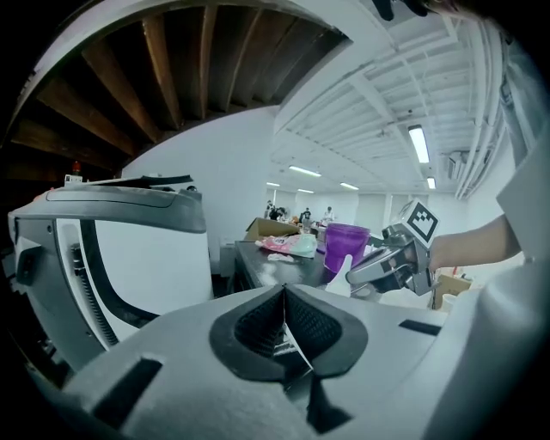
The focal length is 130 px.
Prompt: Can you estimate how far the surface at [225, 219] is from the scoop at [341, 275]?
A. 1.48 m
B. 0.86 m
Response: A.

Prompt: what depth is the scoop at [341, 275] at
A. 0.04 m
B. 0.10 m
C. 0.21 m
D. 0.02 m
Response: C.

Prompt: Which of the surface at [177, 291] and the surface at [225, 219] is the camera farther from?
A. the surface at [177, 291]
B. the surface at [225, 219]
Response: B.

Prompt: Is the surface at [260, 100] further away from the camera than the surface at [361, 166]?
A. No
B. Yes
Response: A.

